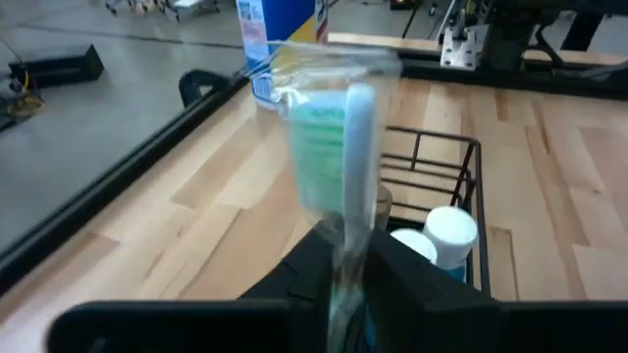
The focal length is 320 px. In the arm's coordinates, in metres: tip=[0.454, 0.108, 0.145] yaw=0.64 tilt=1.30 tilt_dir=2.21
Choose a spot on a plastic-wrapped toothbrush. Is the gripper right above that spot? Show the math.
Plastic-wrapped toothbrush: at (339, 147)
Spot straight below the gripper: (346, 234)
Gap right in the image ≈ -0.004 m
Gap up in the image ≈ -0.005 m (measured parallel to the ground, though from here the point appears above the landing spot)
Image right, in the arm's axes = (cos(yaw), sin(yaw)) = (cos(0.64), sin(0.64)) = (0.802, 0.597)
Image up, in the arm's axes = (-sin(yaw), cos(yaw)) = (-0.597, 0.802)
Move = gap right × image right + gap up × image up = -0.004 × (0.802, 0.597) + (-0.005) × (-0.597, 0.802) = (0.000, -0.006) m
Target = tip + move = (0.454, 0.108) + (0.000, -0.006) = (0.454, 0.102) m
Distance to move = √(0.000² + (-0.006)²) = 0.006 m
Lined up (within 0.02 m)? 0.006 < 0.02, so yes
